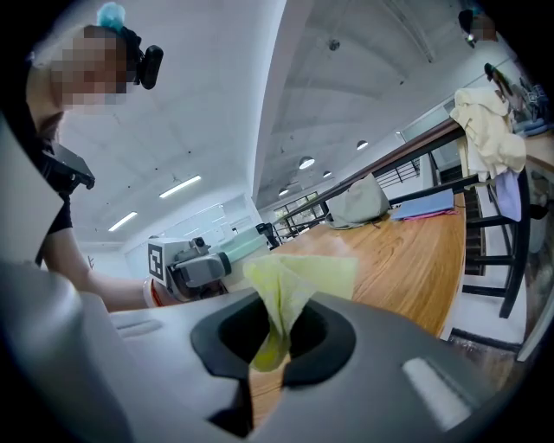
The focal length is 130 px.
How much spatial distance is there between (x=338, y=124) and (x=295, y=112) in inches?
79.41

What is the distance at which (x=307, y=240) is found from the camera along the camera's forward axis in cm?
76.9

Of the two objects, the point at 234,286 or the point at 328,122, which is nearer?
the point at 234,286

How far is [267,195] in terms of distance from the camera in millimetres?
6317

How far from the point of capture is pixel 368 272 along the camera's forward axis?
235 mm

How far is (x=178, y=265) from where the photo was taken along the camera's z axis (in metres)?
0.135

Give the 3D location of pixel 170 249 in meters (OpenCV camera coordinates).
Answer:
(-0.152, 0.041, 0.157)

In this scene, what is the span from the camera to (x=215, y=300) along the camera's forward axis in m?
0.072

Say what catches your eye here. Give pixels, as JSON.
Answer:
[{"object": "cloth", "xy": [298, 277]}]

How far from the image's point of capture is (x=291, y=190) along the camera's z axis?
6380 mm

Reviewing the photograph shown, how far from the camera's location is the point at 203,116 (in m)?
2.169

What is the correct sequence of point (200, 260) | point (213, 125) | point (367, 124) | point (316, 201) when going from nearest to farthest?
1. point (200, 260)
2. point (316, 201)
3. point (213, 125)
4. point (367, 124)

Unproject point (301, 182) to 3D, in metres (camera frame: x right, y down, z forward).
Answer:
(1.305, -1.978, 6.513)

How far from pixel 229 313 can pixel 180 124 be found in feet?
11.614

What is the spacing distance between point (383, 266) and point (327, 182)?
7.195m

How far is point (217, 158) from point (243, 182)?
4.026 feet

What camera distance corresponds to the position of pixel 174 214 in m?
3.708

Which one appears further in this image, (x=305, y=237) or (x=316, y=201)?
(x=316, y=201)
